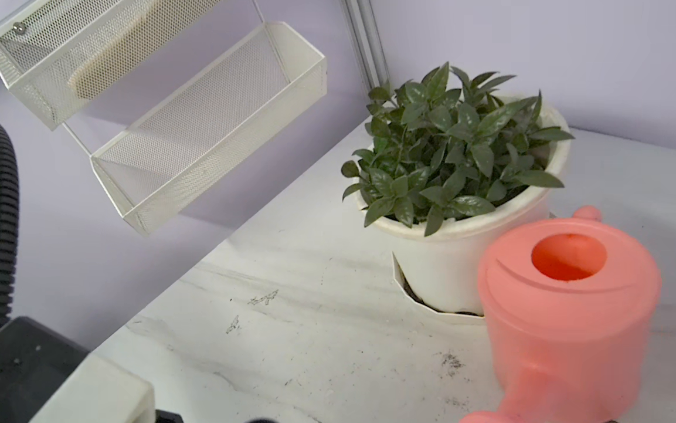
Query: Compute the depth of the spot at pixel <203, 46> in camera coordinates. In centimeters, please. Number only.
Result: 57.6
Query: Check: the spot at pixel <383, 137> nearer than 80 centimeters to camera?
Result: Yep.
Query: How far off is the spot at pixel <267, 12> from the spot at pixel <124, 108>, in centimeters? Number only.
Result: 25.8
